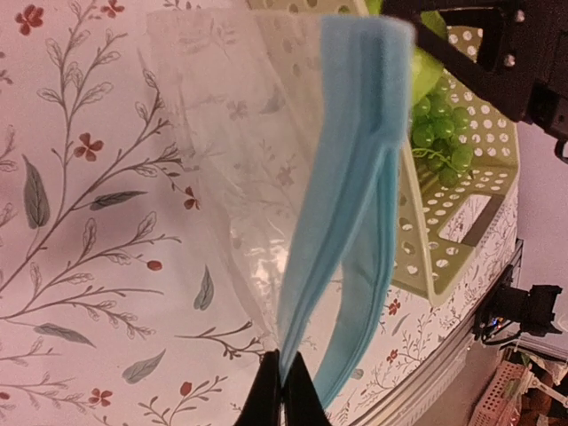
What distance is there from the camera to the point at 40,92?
10.6 centimetres

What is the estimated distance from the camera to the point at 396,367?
289mm

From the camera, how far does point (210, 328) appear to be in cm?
16.8

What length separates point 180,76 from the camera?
14.4cm

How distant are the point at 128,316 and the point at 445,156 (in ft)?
0.871

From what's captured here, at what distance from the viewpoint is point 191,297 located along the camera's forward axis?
0.524ft

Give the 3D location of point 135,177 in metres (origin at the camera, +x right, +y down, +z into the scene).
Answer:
(-0.072, -0.016, 0.138)

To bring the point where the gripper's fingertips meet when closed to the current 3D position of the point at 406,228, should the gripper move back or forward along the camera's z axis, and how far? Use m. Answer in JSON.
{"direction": "forward", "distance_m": 0.050}

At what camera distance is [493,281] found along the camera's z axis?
1.488 feet

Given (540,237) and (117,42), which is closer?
(117,42)

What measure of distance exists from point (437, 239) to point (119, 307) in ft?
0.691

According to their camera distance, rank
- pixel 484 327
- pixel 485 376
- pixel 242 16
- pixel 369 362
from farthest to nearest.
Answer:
pixel 485 376 → pixel 484 327 → pixel 369 362 → pixel 242 16

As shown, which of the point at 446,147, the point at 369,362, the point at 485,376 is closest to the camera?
the point at 446,147

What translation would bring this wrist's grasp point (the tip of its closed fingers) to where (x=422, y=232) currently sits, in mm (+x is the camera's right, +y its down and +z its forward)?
(69, -40, 44)

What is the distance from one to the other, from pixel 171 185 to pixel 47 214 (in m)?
0.066

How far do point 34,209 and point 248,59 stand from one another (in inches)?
5.55

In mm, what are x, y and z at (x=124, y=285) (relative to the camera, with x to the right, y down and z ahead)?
(-81, 39, 139)

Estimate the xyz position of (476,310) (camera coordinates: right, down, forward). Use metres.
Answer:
(0.328, 0.171, 0.419)

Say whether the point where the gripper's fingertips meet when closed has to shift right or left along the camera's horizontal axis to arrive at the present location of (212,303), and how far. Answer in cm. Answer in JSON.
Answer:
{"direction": "left", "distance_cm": 4.0}

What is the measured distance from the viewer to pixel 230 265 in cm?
17.1

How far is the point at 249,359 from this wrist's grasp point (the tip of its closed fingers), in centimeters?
10.6

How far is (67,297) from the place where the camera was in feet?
0.402

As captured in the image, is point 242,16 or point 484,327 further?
point 484,327

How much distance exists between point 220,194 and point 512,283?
28.70 inches

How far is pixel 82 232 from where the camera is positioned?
126mm

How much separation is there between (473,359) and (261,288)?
1.754 ft

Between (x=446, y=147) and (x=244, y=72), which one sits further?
(x=446, y=147)
